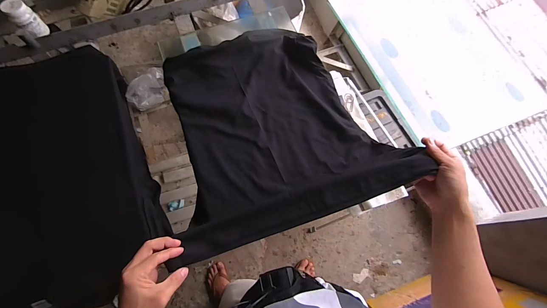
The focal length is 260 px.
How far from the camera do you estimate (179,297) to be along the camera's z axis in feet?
4.342

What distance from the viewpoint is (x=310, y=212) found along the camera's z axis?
0.485 m

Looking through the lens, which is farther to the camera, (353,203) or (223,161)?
(223,161)

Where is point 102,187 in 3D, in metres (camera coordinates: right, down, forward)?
(-0.663, 0.131, 1.002)

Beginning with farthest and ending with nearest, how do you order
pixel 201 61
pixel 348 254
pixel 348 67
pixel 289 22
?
1. pixel 348 67
2. pixel 348 254
3. pixel 289 22
4. pixel 201 61

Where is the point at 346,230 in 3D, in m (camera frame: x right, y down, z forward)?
(0.421, 0.441, 1.494)

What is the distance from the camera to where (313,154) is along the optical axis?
652mm

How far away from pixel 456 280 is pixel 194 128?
2.043 ft

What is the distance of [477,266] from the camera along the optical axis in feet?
1.332

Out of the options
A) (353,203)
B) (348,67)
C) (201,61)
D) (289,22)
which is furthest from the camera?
(348,67)

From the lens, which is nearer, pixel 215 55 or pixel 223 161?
pixel 223 161

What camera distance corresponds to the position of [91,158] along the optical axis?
0.948 m

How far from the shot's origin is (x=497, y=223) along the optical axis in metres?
1.094

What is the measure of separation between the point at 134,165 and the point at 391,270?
1.418m

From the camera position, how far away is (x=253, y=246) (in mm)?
1432

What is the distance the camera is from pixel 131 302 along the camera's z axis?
372mm

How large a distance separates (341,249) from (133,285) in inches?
50.26

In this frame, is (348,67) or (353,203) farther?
(348,67)

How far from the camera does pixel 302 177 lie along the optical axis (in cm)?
63.5

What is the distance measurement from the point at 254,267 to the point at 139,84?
49.80 inches

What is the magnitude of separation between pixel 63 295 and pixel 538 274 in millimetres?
1740

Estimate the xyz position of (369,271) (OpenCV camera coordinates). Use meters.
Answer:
(0.530, 0.646, 1.422)

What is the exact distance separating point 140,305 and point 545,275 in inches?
54.80
